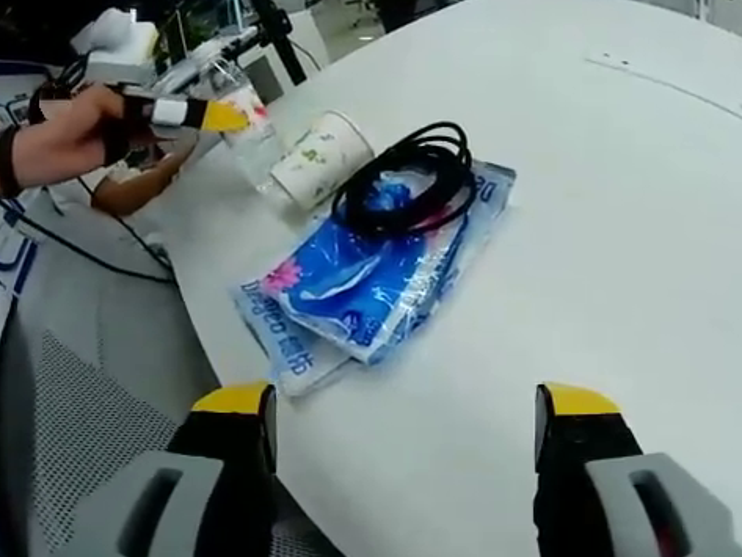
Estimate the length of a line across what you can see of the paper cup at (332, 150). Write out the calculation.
True span ≈ 8.3 cm
Endpoints: (289, 194), (356, 127)
Span in the image = sqrt((356 - 289)^2 + (194 - 127)^2) = 95 px
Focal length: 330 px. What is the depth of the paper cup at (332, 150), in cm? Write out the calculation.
Distance from the camera = focal length * true span / span in the image = 330 * 8.3 / 95 = 28.8 cm
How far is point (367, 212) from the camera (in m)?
0.224
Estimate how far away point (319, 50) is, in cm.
180.0
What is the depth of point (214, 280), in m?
0.285
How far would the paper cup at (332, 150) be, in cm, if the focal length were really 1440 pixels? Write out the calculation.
Distance from the camera = focal length * true span / span in the image = 1440 * 8.3 / 95 = 125.8 cm
